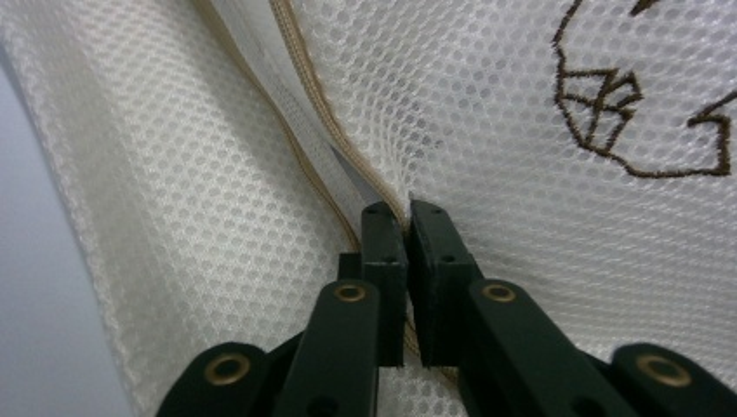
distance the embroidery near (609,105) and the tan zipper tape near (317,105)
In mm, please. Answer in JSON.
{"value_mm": 74}

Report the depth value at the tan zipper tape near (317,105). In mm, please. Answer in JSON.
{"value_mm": 93}

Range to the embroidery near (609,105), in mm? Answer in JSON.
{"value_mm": 96}

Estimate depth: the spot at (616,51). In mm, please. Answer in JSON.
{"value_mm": 94}

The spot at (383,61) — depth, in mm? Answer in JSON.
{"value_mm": 92}

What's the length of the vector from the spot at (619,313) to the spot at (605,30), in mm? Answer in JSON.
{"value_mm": 78}

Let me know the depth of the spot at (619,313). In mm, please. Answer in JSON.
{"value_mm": 109}

